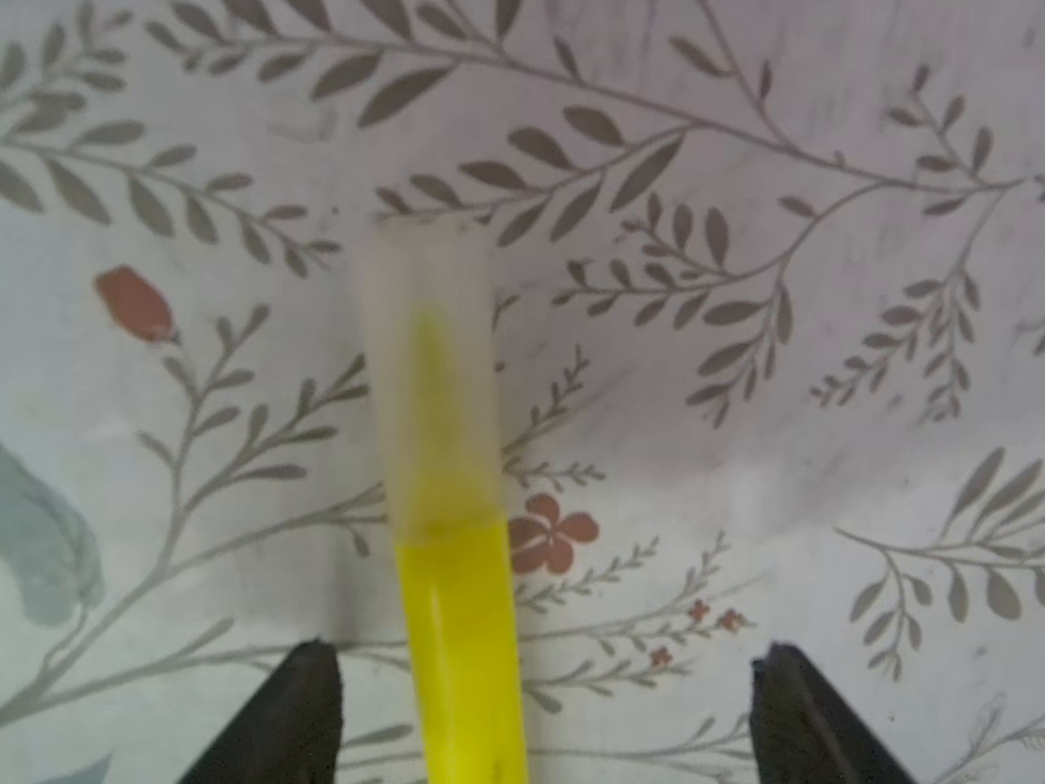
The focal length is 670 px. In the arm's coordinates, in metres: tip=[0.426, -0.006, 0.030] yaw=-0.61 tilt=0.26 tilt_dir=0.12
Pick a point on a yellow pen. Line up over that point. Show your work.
Yellow pen: pixel (468, 706)
Spot straight below the gripper: (524, 613)
Error right in the picture ≈ -0.010 m
Error up in the picture ≈ -0.005 m
Picture right, in the arm's axes = (cos(yaw), sin(yaw)) = (cos(-0.61), sin(-0.61)) = (0.820, -0.573)
Picture up, in the arm's axes = (-sin(yaw), cos(yaw)) = (0.573, 0.820)
Move = error right × picture right + error up × picture up = -0.010 × (0.820, -0.573) + (-0.005) × (0.573, 0.820) = (-0.011, 0.002) m
Target = tip + move = (0.426, -0.006) + (-0.011, 0.002) = (0.415, -0.004) m
Distance to move = √((-0.011)² + 0.002²) = 0.011 m
Lined up to begin with (within 0.02 m)? 0.011 < 0.02, so yes
